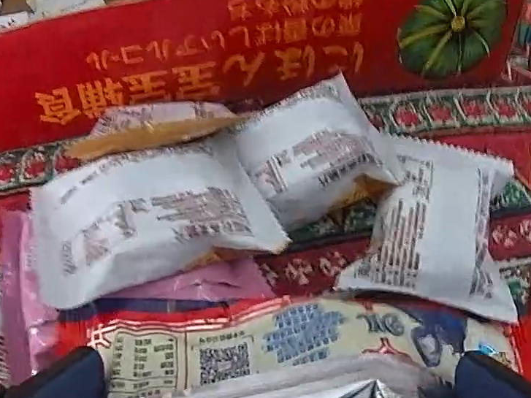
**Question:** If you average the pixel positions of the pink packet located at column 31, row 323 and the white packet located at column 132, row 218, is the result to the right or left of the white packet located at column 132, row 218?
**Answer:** left

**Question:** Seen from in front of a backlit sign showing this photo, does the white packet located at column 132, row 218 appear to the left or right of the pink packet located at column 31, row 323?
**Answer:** right

